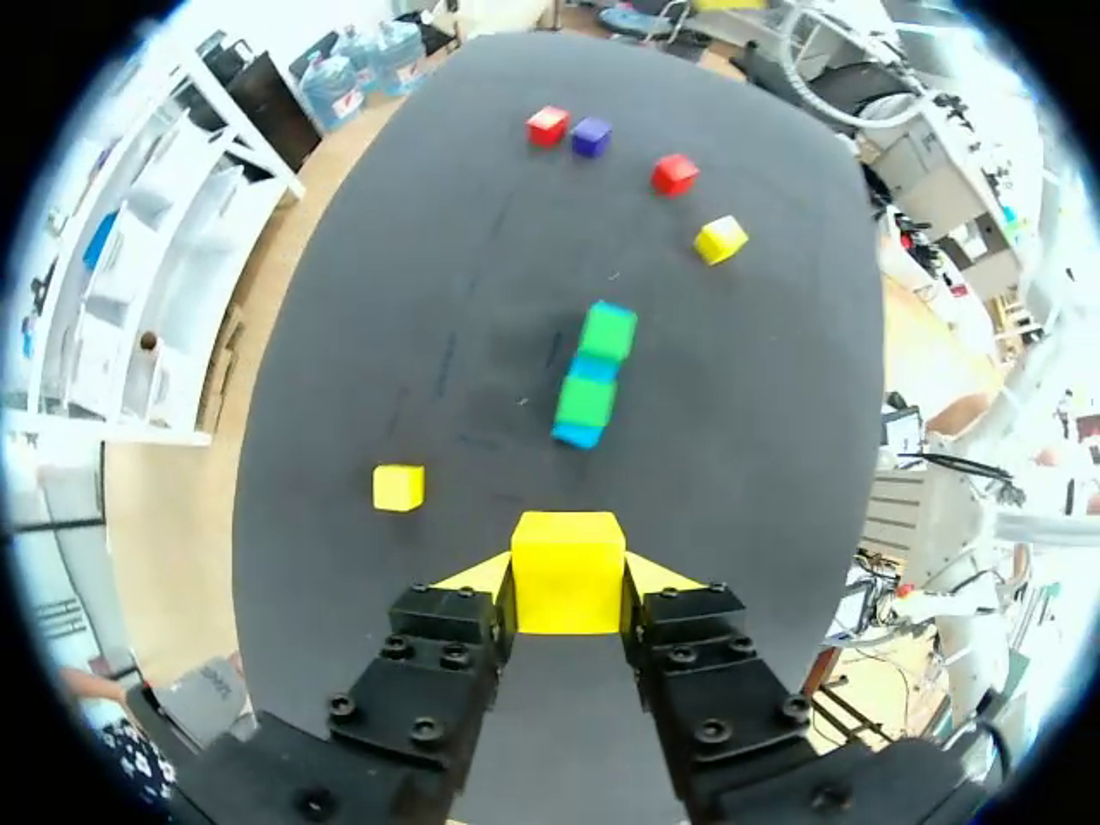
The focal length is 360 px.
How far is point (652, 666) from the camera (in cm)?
6.2
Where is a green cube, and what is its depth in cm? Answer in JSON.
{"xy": [609, 325], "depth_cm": 23.2}
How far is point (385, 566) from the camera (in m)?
0.27
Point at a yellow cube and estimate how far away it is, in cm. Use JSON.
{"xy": [399, 482], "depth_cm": 24.9}
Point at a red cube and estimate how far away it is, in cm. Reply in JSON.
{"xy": [674, 172], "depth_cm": 27.8}
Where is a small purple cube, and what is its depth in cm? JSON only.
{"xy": [590, 133], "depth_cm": 27.8}
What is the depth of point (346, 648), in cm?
25.7
